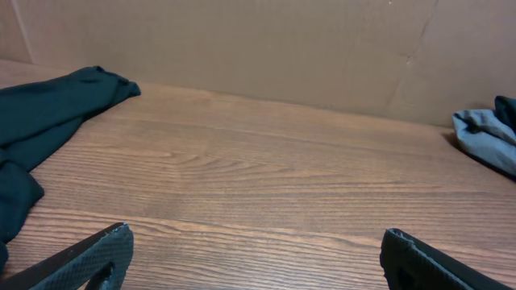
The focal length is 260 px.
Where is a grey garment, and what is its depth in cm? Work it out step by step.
Location: (486, 137)
Edge pixels: (478, 157), (498, 119)
Span in the image = √((498 - 478)² + (157 - 119)²) = 43 px
True span ≈ 8.9 cm
Distance from the camera = focal length × true span / span in the image = 260 × 8.9 / 43 = 53.8 cm
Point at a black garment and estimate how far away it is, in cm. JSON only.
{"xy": [47, 107], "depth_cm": 38.0}
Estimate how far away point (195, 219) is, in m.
0.29
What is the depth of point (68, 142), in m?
0.36
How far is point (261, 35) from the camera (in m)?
0.54
